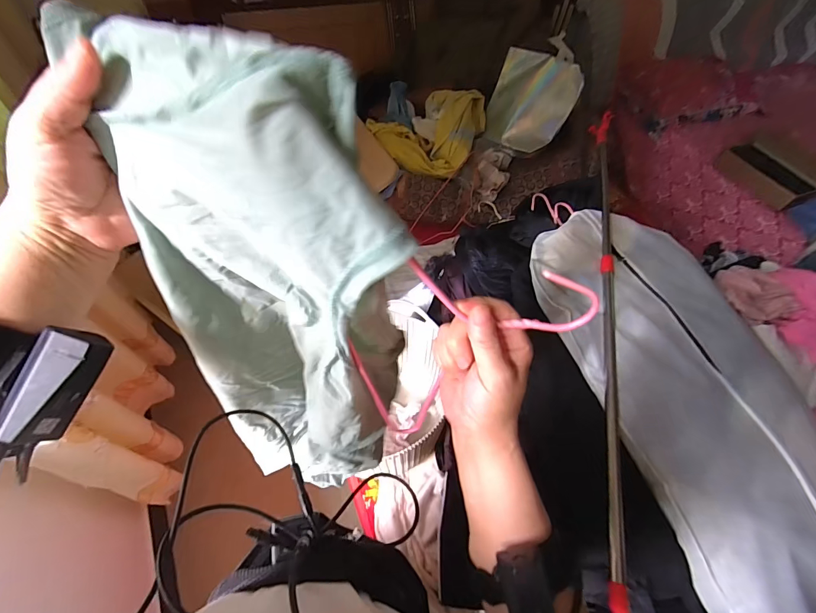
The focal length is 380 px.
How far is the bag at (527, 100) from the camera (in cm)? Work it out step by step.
Endpoints: (551, 54), (514, 150)
Actual span ≈ 37.3 cm
Span in pixels = √((551 − 514)² + (150 − 54)²) = 103 px
Distance from the camera = focal length × actual span ÷ span in pixels = 380 × 37.3 ÷ 103 = 137.6 cm
